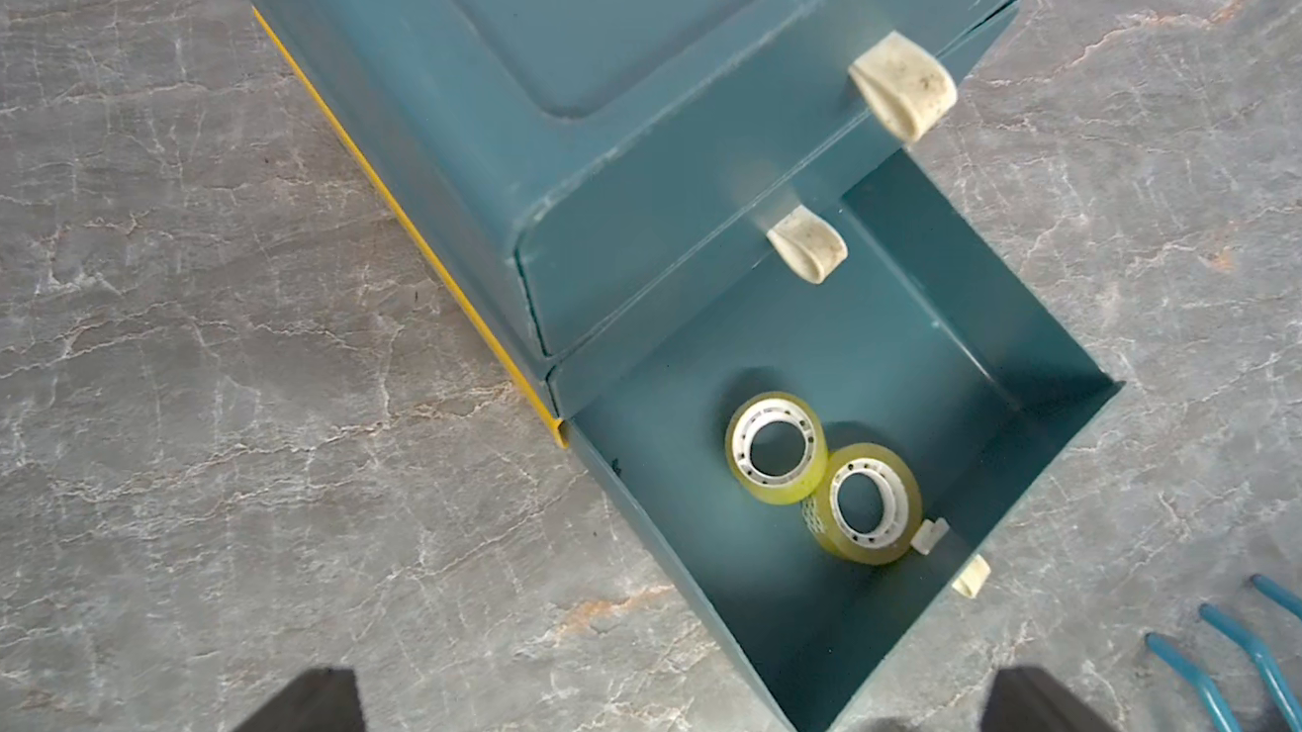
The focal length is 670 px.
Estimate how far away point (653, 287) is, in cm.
16.4
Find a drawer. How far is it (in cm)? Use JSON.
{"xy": [932, 365], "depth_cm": 32.8}
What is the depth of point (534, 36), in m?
0.10
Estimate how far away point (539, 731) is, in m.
0.27
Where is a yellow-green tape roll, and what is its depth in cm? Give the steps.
Location: (873, 546)
Endpoints: (841, 556), (892, 452)
Apparent size = sqrt((892 - 841)^2 + (556 - 452)^2) = 116 px
Physical size: about 4.8 cm
Distance = focal length * physical size / apparent size = 670 * 4.8 / 116 = 27.7 cm
